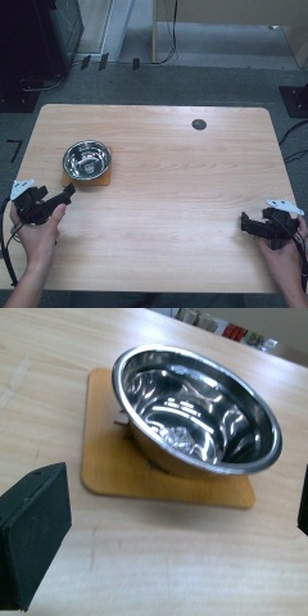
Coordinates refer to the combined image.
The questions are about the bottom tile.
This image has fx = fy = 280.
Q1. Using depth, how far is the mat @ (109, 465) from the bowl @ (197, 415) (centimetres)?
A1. approximately 10.3 cm

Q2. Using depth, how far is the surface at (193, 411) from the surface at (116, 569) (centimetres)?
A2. approximately 15.8 cm

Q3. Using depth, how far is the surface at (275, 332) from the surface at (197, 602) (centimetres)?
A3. approximately 190.4 cm

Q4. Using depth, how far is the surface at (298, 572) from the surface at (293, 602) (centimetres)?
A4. approximately 2.4 cm

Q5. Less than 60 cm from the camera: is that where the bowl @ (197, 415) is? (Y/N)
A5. Y

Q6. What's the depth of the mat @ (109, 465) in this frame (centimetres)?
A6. approximately 20.0 cm

